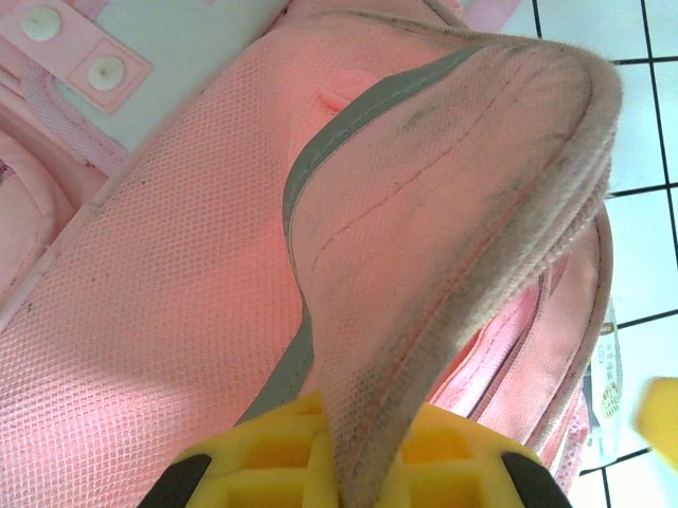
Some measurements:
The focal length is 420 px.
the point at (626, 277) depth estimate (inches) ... 12.5
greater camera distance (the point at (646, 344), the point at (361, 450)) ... point at (646, 344)
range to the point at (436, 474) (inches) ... 2.3
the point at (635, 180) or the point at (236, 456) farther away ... point at (635, 180)
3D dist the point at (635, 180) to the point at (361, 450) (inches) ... 14.0
